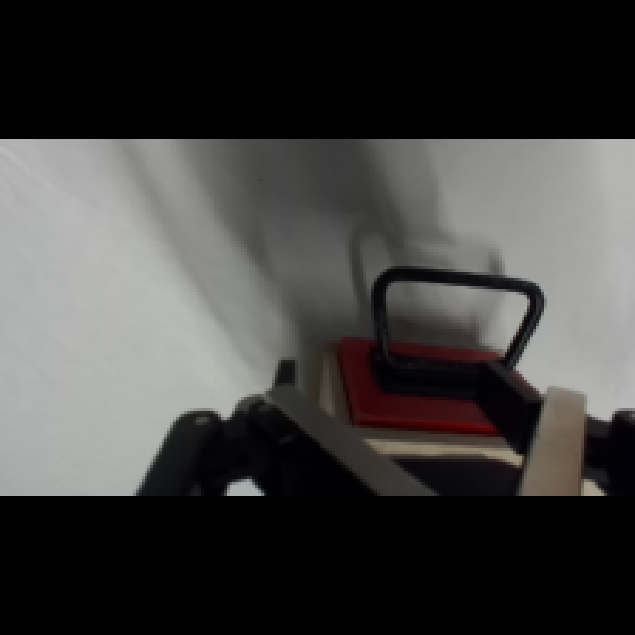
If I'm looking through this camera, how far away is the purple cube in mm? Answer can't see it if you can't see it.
can't see it

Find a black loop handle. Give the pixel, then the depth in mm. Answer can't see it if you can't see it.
457,324, 257 mm

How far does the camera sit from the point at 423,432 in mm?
173 mm

